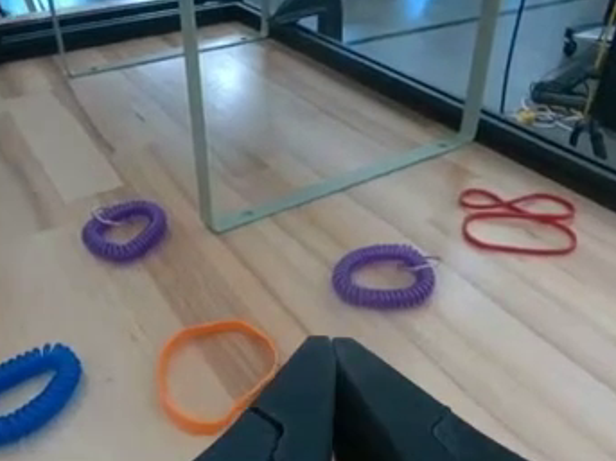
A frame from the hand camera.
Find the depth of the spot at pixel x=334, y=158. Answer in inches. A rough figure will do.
About 17 inches
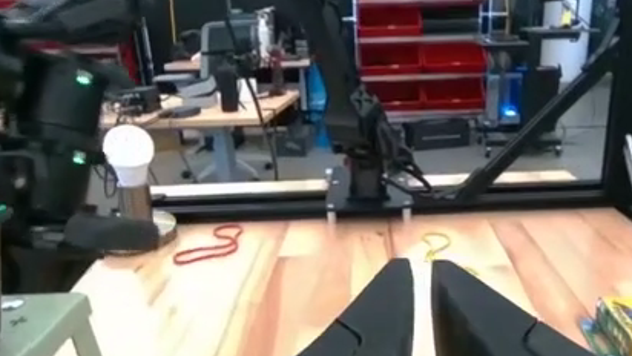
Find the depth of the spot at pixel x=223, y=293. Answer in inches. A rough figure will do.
About 21 inches
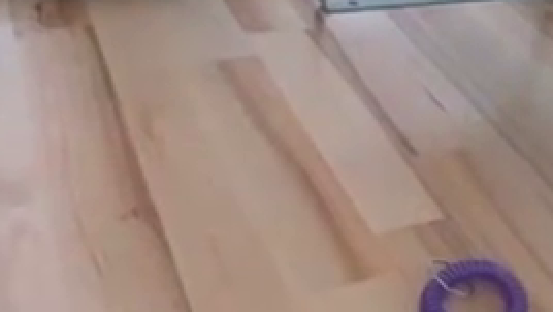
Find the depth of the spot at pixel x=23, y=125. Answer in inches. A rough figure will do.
About 15 inches
